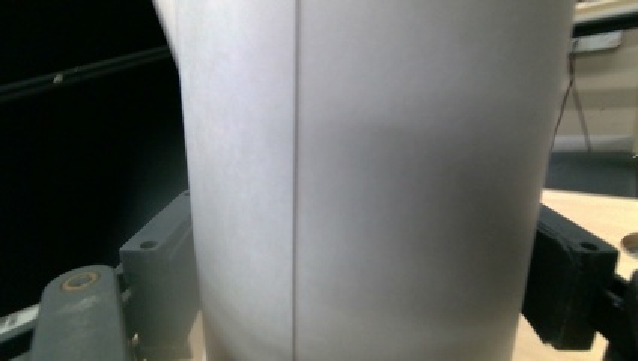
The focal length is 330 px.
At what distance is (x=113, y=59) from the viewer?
3.593 ft

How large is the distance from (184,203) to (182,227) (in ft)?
0.035

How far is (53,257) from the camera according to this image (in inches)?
40.71

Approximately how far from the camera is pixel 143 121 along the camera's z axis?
1.178 meters

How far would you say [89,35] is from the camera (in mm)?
1046

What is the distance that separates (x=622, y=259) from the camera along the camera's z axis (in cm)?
31.5

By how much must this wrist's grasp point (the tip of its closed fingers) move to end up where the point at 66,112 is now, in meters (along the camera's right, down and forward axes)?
(-0.804, -0.222, 0.913)

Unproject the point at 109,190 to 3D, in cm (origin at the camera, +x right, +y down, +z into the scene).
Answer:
(-72.5, 3.6, 112.5)

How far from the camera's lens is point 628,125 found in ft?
4.012

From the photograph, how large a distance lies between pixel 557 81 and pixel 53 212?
4.306 feet

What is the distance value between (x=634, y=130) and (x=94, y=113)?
193.1cm

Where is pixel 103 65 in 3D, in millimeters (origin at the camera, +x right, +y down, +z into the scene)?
(-714, -381, 1076)

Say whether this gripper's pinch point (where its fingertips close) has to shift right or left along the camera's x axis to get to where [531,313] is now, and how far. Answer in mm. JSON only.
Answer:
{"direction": "right", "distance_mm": 41}

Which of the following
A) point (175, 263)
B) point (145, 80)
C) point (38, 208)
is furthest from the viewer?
point (145, 80)

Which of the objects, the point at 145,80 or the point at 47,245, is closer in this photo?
the point at 47,245

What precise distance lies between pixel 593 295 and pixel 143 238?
9.2cm

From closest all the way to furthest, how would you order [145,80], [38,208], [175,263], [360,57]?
[360,57] → [175,263] → [38,208] → [145,80]

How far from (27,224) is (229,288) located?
1.270 m

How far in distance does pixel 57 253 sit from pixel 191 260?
1.275 metres

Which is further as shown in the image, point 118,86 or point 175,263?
point 118,86

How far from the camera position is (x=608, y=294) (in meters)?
0.063

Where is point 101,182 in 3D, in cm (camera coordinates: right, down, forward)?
(-73.9, 0.9, 110.7)

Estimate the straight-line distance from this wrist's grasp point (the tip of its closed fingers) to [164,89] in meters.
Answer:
1.296

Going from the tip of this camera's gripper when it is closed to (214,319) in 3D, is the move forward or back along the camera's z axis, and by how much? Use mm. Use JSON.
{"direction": "back", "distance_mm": 45}

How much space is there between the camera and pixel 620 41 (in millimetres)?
1131

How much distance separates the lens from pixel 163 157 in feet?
4.063

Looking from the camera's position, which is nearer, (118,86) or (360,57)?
(360,57)
